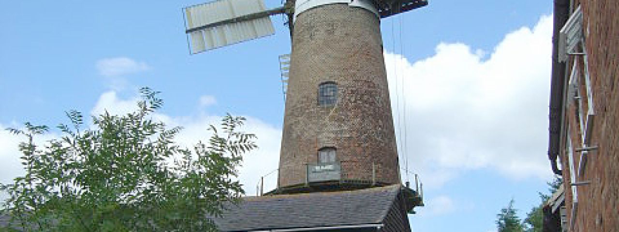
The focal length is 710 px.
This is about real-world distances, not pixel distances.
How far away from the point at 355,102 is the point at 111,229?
13.9 meters

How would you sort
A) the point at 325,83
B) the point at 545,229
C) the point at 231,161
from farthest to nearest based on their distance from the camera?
the point at 325,83, the point at 545,229, the point at 231,161

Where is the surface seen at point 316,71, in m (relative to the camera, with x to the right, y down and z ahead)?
(0.19, -1.33, 21.09)

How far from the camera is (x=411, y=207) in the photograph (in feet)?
69.3

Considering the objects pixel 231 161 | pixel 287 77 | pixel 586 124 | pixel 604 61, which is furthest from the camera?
pixel 287 77

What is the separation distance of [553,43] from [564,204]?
5.83 m

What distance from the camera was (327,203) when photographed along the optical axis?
16.0 m

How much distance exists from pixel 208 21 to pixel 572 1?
739 inches

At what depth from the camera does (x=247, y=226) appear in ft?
49.2

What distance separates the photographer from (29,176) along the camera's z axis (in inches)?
302

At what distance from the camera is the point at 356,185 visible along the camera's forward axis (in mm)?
19203

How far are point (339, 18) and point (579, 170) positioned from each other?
14.0 metres

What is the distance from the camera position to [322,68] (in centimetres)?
2102

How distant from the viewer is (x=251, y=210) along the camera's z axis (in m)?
16.5

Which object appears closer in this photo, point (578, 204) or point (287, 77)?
point (578, 204)

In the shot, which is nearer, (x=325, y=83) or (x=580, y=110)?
(x=580, y=110)

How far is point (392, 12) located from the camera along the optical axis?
23.7m

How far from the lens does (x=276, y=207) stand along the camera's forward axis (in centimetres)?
1650

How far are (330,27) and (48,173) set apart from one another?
48.2 feet

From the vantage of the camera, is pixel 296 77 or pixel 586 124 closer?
pixel 586 124

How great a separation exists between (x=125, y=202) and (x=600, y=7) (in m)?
5.02

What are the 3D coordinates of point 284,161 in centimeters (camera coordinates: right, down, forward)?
(-72, 132, 2044)

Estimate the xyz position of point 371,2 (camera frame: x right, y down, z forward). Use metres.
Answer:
(1.96, -3.62, 22.55)
